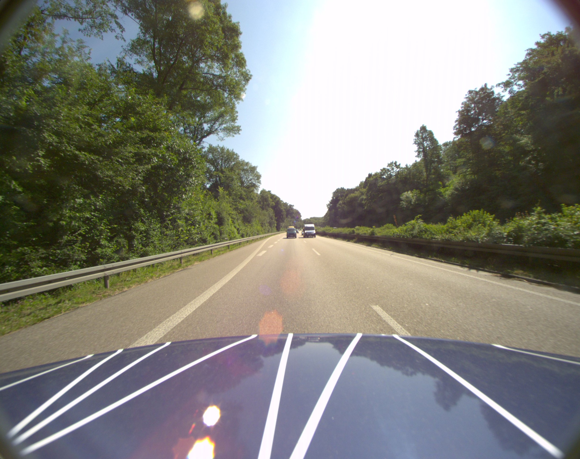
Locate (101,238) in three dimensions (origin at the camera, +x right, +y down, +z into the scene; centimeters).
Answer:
(-699, 25, 751)

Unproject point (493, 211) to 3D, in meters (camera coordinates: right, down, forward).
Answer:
(24.20, -2.47, 24.42)

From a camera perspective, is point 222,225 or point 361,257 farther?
point 222,225

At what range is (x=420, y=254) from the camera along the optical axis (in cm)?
1066

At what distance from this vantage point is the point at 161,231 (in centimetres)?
1136

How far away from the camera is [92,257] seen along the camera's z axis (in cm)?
796

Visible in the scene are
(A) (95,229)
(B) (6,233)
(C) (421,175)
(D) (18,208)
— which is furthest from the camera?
(C) (421,175)

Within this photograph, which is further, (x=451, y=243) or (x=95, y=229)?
(x=451, y=243)

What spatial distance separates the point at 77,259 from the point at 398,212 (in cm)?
5189

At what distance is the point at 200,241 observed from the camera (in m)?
16.0

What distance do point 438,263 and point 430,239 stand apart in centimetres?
173

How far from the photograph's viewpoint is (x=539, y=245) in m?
5.65

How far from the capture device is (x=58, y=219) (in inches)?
241

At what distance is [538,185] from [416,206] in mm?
19672

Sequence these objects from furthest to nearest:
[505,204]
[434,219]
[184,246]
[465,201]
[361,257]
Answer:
[434,219], [465,201], [505,204], [184,246], [361,257]

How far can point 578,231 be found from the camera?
5.23 meters

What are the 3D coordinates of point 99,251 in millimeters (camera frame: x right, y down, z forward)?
(-8242, 854, 8743)

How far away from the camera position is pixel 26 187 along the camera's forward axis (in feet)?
18.3

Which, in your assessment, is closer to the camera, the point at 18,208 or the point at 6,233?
the point at 6,233

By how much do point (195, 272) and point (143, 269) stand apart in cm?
190

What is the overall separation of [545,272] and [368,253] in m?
7.70

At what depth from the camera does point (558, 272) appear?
221 inches

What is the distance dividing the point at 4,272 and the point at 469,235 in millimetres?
15131
